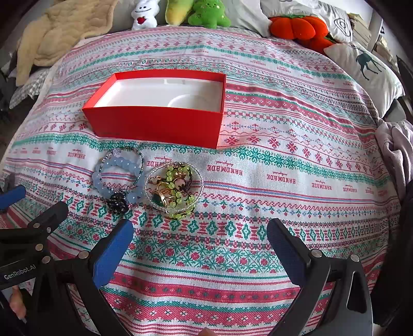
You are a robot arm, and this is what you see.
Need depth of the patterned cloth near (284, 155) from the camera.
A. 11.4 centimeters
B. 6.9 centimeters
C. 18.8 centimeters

C

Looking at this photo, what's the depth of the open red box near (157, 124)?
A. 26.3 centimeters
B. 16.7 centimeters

B

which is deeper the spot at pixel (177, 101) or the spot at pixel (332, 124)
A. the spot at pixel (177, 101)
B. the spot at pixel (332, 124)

B

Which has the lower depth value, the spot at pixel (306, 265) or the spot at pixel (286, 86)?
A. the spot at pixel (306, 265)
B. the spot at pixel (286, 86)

A

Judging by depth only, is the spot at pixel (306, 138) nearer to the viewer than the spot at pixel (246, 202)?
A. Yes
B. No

B

